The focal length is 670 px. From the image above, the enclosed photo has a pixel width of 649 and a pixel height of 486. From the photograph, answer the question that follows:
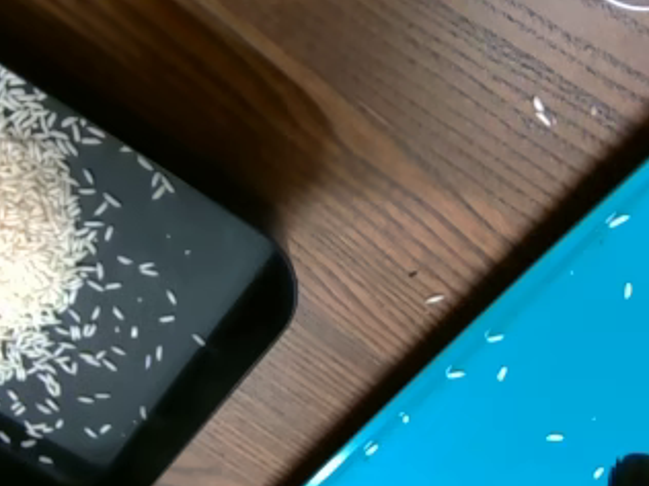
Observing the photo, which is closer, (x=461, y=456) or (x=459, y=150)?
(x=459, y=150)

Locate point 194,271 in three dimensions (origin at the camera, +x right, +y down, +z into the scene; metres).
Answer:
(-0.049, 0.011, 0.248)

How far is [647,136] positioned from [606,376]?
9.3 cm

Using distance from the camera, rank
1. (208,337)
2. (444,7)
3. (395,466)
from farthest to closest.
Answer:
(395,466) > (208,337) > (444,7)

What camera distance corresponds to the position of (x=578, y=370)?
0.848 feet

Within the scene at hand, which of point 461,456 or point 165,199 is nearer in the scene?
point 165,199

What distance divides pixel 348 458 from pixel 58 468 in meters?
0.129

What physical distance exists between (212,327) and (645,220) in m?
0.160

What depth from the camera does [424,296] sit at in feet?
0.826

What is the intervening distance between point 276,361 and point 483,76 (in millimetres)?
133

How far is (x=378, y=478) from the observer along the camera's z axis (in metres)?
0.287

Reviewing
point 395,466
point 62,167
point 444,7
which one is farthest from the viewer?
point 395,466

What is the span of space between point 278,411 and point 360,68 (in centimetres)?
14.3

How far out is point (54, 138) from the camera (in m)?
0.226

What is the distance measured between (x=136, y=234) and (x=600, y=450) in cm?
20.3

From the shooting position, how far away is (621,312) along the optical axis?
0.247 meters

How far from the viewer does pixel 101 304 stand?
9.99 inches

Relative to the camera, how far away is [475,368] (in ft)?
0.853

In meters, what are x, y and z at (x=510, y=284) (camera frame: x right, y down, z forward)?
(0.068, 0.015, 0.248)

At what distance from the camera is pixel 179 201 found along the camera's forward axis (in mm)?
236

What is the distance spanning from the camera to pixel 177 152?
0.757 ft

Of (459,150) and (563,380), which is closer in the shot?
(459,150)

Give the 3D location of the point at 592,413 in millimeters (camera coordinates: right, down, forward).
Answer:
(105, 67, 267)
